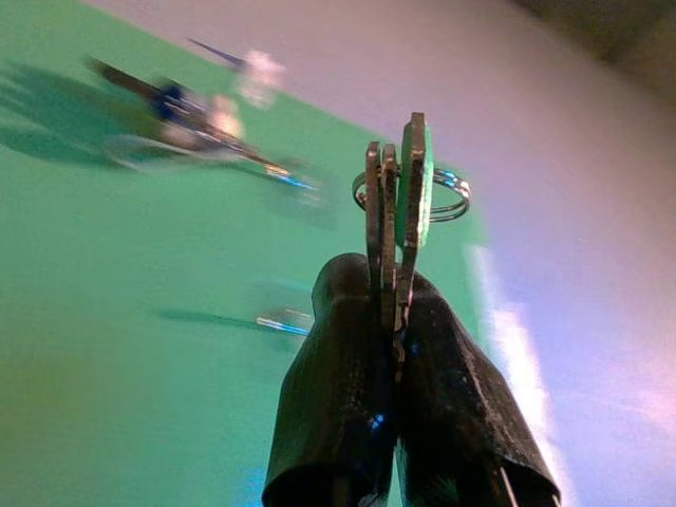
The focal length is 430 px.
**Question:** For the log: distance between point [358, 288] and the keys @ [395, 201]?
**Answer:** 1.7 cm

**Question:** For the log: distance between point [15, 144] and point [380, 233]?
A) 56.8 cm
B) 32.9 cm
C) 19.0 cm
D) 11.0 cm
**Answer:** C)

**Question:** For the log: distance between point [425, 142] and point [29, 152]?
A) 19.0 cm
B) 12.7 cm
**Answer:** A)

